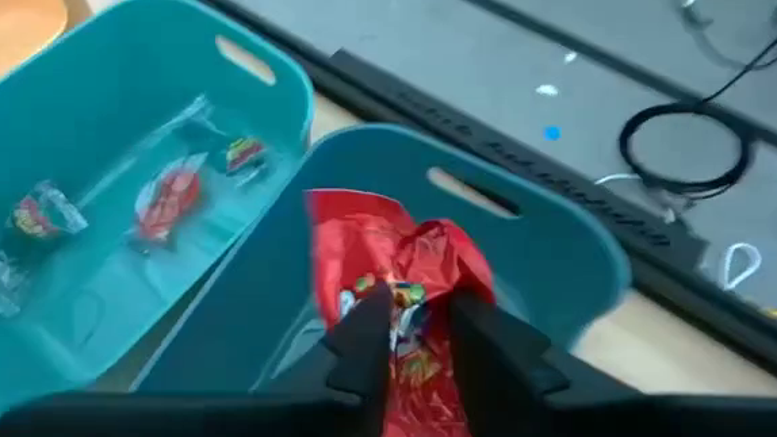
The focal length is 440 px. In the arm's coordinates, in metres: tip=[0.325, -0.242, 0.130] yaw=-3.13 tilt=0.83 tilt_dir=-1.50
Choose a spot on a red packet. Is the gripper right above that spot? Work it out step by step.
Red packet: at (398, 296)
Going straight down, the gripper lands at: (420, 299)
Gap right in the picture ≈ -0.005 m
Gap up in the picture ≈ -0.002 m
Picture right, in the arm's axes = (cos(yaw), sin(yaw)) = (cos(-3.13), sin(-3.13)) = (-1.000, -0.012)
Picture up, in the arm's axes = (-sin(yaw), cos(yaw)) = (0.012, -1.000)
Move = gap right · picture right + gap up · picture up = -0.005 · (-1.000, -0.012) + (-0.002) · (0.012, -1.000) = (0.005, 0.002) m
Goal = tip + move = (0.325, -0.242) + (0.005, 0.002) = (0.330, -0.240) m
Distance to move = √(0.005² + 0.002²) = 0.005 m
Lined up (within 0.02 m)? 0.005 < 0.02, so yes
